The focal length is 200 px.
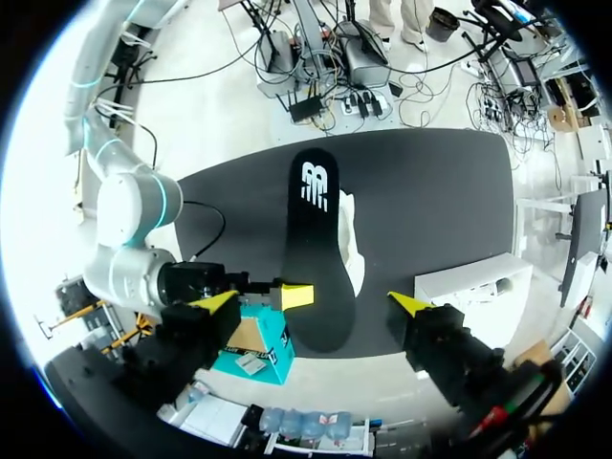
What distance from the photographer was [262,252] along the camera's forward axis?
1.906ft

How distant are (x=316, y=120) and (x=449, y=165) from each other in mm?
893

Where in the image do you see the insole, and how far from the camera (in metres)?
(316, 239), 0.225 metres

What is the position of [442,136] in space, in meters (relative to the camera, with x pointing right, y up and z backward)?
(0.364, 0.245, -0.430)

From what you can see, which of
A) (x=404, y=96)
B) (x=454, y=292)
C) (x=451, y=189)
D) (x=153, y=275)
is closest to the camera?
(x=153, y=275)

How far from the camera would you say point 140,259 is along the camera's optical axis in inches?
7.19

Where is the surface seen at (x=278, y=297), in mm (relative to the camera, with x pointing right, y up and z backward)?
(-34, -77, -203)

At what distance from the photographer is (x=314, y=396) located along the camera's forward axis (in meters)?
1.644

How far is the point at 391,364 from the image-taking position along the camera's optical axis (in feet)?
4.633

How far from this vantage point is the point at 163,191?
274mm

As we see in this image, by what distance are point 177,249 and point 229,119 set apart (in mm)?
1306

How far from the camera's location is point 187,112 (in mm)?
1389

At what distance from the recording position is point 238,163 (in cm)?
55.5

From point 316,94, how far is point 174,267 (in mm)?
1228

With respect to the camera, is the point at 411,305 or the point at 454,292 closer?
the point at 411,305

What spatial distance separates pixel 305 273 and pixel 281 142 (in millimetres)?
1140

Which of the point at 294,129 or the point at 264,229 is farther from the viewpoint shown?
the point at 294,129

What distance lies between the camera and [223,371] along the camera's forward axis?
1.727 feet
